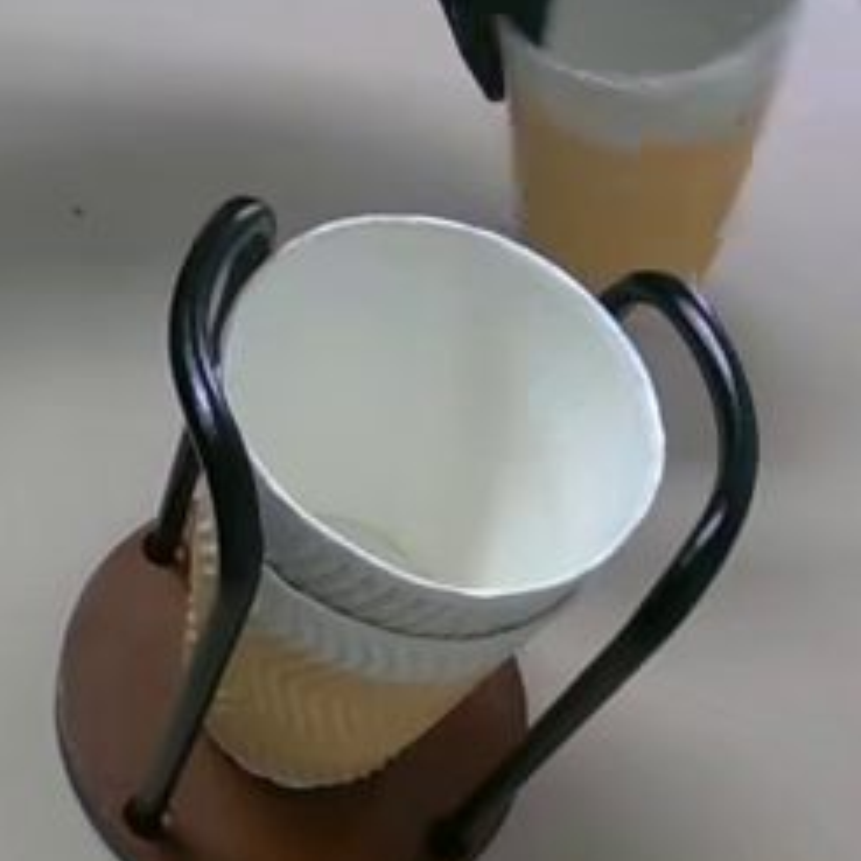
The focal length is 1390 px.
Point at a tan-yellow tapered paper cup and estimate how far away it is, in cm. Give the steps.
Pixel: (642, 103)
Endpoints: (505, 42), (760, 127)
Size in the image = sqrt((760 - 505)^2 + (127 - 42)^2) = 269 px
Actual size: about 6.4 cm
Distance = focal length * actual size / size in the image = 1390 * 6.4 / 269 = 33.1 cm
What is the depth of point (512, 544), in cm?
25.8
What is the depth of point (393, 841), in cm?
29.4
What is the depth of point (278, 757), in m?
0.28
